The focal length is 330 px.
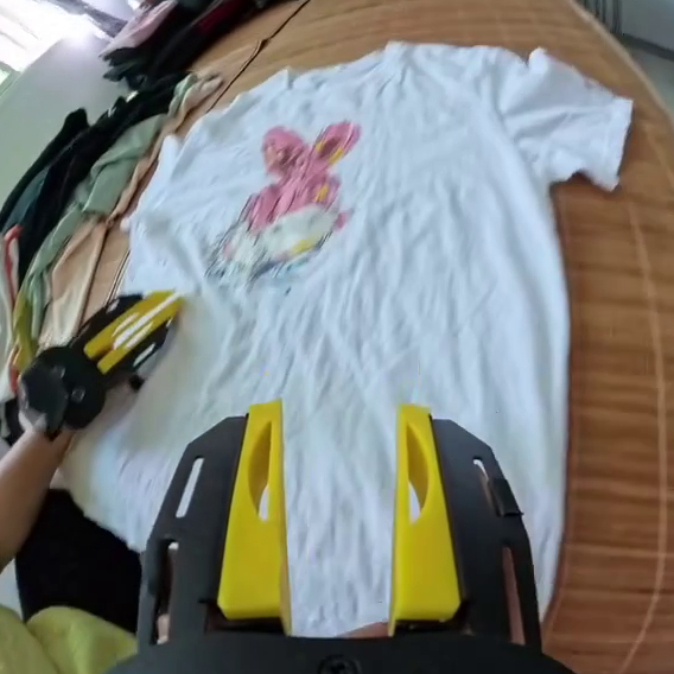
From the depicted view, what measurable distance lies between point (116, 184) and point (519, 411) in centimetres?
81.5

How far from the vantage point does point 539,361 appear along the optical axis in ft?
0.696

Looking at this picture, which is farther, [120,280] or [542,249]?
[120,280]

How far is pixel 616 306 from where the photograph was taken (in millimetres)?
211

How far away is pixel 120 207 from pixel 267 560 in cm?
77.1

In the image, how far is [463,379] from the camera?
9.15 inches

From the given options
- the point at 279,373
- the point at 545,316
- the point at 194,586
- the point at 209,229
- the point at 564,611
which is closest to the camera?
the point at 194,586

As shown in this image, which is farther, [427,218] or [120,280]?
[120,280]

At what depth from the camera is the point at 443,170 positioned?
12.80 inches

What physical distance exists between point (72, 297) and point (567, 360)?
78.0 cm

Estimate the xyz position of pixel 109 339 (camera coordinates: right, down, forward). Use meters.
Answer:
(-0.247, -0.010, 0.319)

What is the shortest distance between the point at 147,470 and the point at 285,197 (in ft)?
1.153

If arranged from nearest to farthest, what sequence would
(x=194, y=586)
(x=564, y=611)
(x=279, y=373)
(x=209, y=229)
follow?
(x=194, y=586)
(x=564, y=611)
(x=279, y=373)
(x=209, y=229)

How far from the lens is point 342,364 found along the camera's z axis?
27.8 cm

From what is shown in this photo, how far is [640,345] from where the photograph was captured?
0.191 metres

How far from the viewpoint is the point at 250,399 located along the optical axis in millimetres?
297

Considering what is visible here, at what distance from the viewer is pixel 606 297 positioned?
0.217 m

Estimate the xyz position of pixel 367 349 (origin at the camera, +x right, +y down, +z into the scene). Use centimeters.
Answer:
(2.5, 0.9, 27.5)

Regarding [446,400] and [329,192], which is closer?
[446,400]

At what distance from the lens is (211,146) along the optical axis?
0.530 meters

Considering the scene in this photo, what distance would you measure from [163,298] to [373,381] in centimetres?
27.8

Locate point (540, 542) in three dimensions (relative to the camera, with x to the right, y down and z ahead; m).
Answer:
(0.128, 0.119, 0.153)

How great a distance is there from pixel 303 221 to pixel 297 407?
0.212 metres
